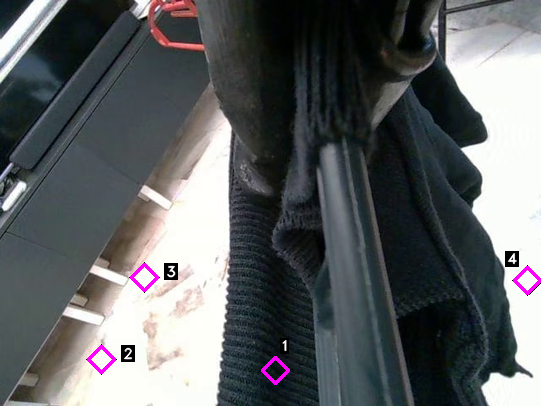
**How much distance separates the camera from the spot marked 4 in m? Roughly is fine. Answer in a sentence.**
The camera is 0.7 m from the spot marked 4.

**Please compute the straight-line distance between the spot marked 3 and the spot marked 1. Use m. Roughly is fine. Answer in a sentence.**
That's roughly 1.5 m.

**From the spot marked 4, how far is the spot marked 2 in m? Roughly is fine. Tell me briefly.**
About 1.4 m apart.

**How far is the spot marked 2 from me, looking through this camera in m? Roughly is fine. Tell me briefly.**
1.3 m from the camera.

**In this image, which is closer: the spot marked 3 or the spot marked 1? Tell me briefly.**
the spot marked 1

